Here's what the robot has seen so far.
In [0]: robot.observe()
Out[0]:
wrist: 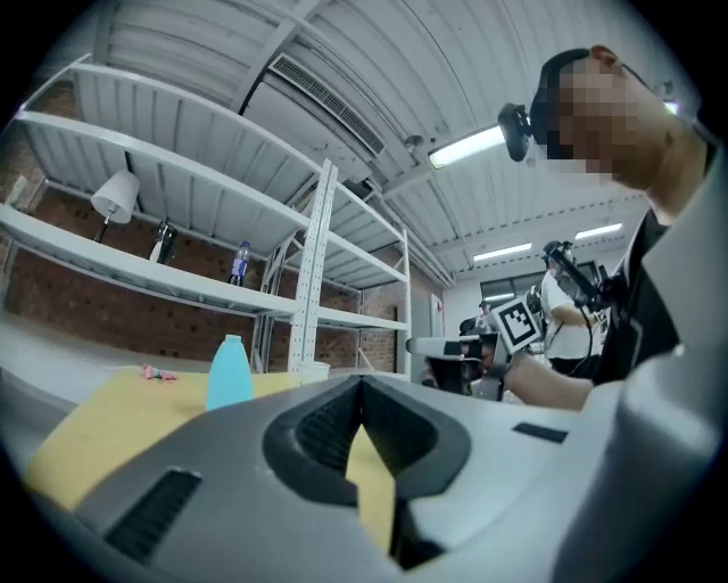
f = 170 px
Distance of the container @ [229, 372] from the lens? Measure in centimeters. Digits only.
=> 21
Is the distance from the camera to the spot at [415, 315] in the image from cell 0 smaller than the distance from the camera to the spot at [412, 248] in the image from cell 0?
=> Yes
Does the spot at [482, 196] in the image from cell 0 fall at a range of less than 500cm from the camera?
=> Yes
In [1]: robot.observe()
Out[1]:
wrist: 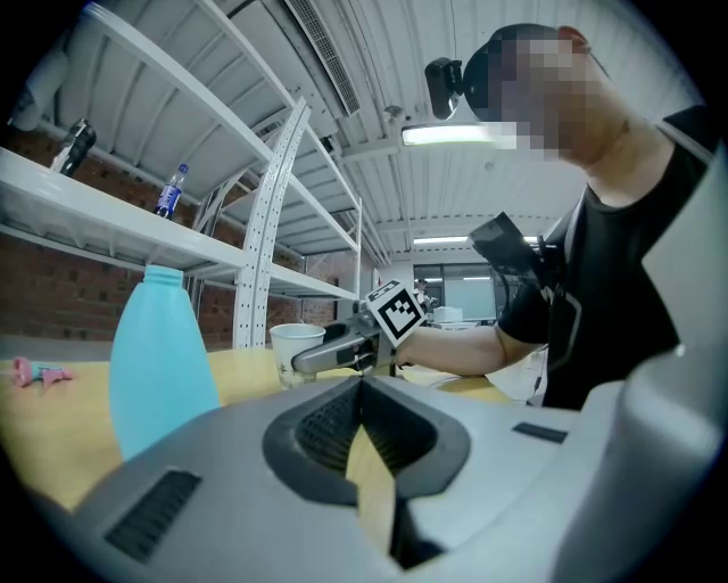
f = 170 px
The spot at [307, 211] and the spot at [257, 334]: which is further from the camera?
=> spot at [307, 211]
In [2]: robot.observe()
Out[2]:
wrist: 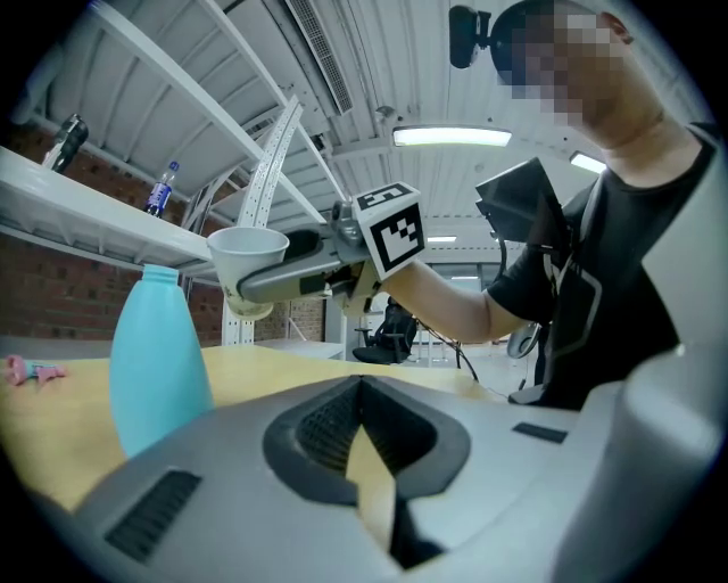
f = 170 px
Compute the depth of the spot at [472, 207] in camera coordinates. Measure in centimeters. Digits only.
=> 273
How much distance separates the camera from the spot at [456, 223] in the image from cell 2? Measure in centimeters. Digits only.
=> 309
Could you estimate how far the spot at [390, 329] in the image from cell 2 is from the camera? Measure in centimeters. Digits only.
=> 197
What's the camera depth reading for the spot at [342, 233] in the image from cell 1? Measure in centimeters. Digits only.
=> 114
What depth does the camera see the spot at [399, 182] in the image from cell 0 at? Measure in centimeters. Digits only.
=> 189
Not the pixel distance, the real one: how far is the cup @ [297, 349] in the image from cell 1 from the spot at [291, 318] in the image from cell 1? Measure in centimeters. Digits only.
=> 145
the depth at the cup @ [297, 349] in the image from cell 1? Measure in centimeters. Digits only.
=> 21
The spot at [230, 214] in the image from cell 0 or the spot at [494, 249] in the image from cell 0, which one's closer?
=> spot at [230, 214] in the image from cell 0
